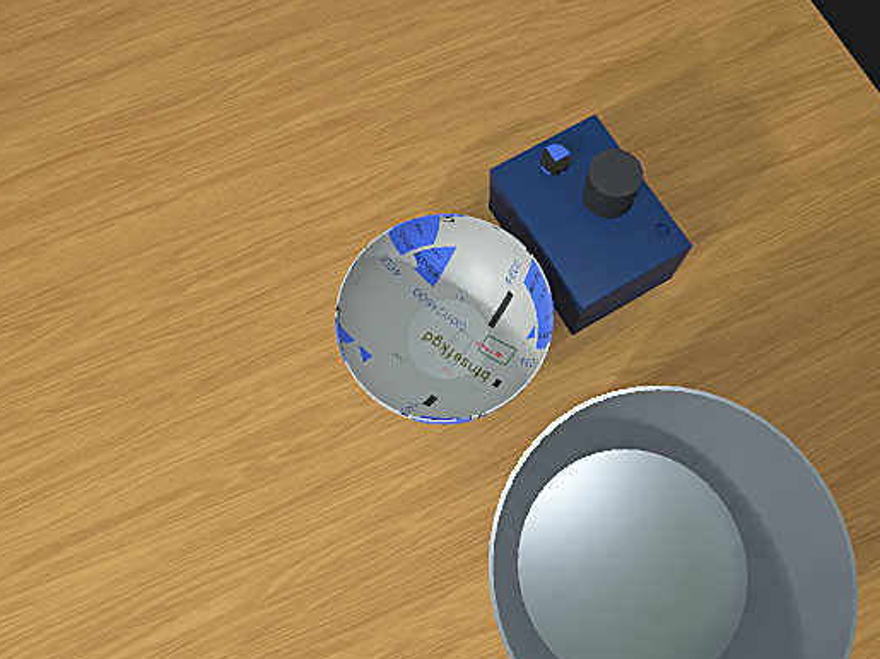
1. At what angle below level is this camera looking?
Approximately 73°
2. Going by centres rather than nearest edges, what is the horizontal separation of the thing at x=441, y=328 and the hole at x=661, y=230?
Approximately 6.3 inches
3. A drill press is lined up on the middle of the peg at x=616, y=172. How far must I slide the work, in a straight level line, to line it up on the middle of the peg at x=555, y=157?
Approximately 1.7 inches
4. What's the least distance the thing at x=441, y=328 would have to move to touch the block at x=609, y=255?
Approximately 0.3 inches
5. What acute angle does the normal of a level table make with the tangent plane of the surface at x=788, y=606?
Approximately 11°
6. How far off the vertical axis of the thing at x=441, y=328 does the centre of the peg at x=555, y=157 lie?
Approximately 5.3 inches
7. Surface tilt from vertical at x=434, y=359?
Approximately 90°
